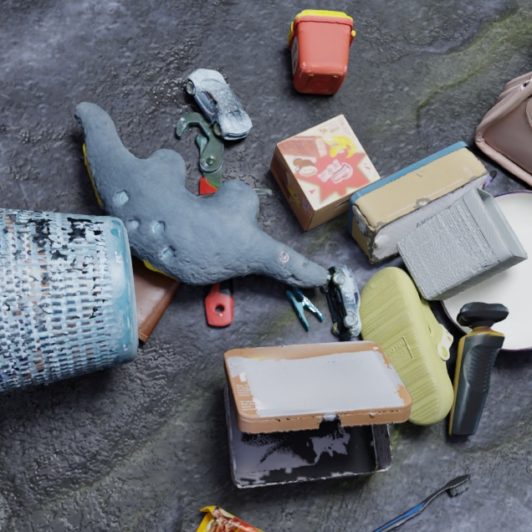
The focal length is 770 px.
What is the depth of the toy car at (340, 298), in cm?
91.5
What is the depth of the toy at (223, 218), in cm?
87.0
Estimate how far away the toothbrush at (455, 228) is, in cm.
97.7
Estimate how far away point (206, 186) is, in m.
0.921
